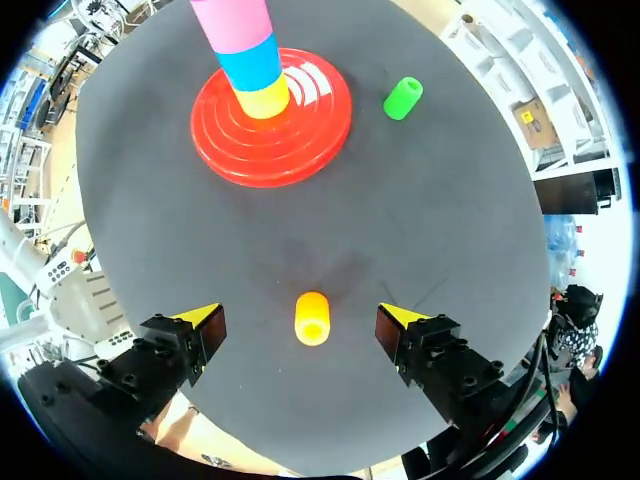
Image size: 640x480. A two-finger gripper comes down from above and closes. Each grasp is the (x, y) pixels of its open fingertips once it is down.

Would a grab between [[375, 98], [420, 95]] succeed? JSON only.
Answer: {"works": true}

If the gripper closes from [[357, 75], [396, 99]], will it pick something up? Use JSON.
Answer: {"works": false, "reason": "finger_hits_object"}

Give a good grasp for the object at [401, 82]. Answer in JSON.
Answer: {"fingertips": [[381, 87], [419, 115]]}

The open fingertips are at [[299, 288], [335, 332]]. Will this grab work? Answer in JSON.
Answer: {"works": true}

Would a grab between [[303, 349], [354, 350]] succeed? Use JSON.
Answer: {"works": false, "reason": "misses"}

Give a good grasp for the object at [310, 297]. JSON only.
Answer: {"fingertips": [[285, 314], [341, 313]]}

